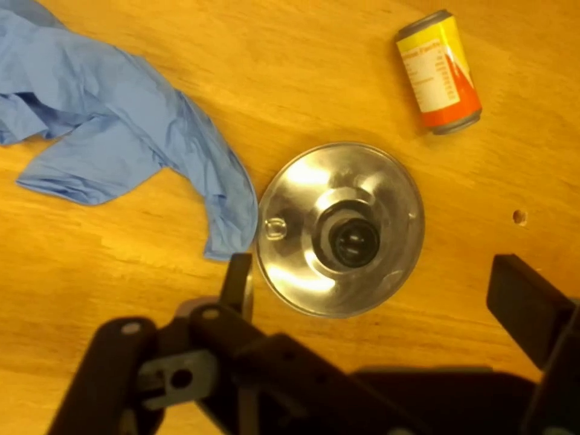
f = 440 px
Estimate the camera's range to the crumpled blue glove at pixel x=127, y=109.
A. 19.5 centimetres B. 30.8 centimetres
A.
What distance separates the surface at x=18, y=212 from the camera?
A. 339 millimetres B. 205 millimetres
B.
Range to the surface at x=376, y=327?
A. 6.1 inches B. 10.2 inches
B.
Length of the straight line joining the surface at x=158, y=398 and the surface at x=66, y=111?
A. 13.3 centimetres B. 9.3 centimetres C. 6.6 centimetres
A.
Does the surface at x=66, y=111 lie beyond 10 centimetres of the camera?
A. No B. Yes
B.
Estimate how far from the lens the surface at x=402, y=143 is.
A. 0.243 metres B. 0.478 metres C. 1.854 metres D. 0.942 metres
A.
